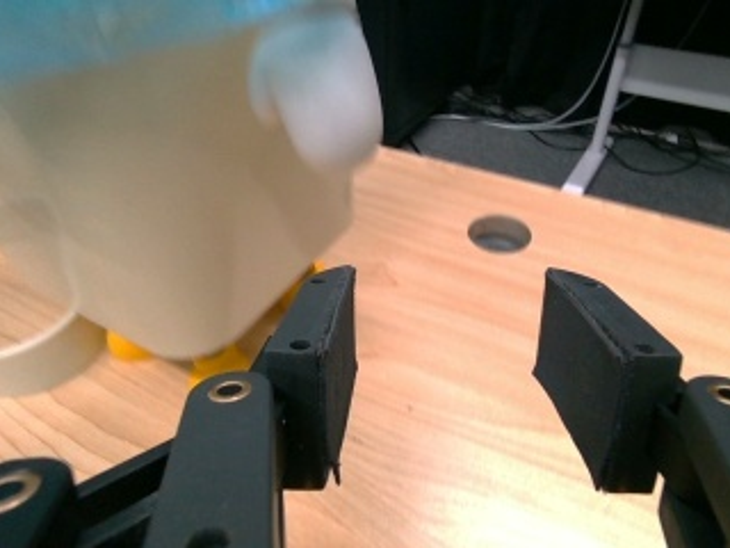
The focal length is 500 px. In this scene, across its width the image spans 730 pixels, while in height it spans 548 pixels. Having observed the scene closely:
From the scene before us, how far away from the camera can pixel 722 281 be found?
0.33m

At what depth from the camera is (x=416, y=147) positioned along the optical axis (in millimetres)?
1810

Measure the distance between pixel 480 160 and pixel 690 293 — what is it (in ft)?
4.80

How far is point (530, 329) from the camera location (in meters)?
0.31

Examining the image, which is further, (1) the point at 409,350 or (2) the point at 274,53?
(1) the point at 409,350

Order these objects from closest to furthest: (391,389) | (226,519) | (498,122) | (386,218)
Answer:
(226,519) → (391,389) → (386,218) → (498,122)

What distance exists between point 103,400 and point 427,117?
1789mm

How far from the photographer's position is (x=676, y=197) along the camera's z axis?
4.889ft

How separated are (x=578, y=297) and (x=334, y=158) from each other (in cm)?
8.6

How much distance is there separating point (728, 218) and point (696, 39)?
1.977 ft

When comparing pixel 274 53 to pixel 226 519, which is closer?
pixel 226 519

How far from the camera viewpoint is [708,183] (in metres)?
1.54

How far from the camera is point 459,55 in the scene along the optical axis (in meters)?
1.94

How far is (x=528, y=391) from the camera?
276 millimetres

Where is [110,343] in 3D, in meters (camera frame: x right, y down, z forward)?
(-0.155, 0.043, 0.316)

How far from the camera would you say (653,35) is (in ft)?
5.14

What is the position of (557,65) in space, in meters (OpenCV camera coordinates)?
(0.735, -0.796, 1.827)

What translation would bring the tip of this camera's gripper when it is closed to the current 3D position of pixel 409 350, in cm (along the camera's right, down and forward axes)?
(1.0, 4.0, 19.3)

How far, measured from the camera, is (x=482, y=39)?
6.358 ft

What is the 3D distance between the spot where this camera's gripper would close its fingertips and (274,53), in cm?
8.3

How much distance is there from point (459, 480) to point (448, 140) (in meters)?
1.73

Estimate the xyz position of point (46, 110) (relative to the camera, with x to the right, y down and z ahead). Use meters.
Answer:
(-0.092, -0.047, 0.151)

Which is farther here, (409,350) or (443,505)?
(409,350)

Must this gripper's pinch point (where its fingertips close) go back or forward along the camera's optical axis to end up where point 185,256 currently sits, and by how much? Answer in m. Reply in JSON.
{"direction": "forward", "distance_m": 0.085}

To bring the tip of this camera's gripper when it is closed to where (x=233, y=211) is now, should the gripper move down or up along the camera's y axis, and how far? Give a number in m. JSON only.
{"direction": "up", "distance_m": 0.030}

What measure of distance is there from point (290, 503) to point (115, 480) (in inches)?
7.80

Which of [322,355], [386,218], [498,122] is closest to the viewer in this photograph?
[322,355]
